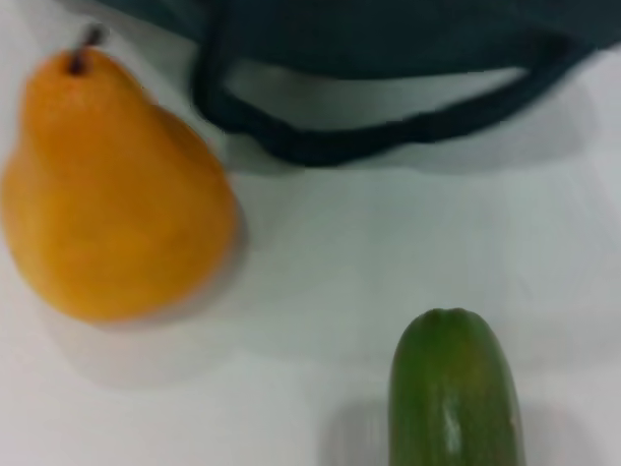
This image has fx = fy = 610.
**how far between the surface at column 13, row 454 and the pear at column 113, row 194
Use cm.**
9.6 cm

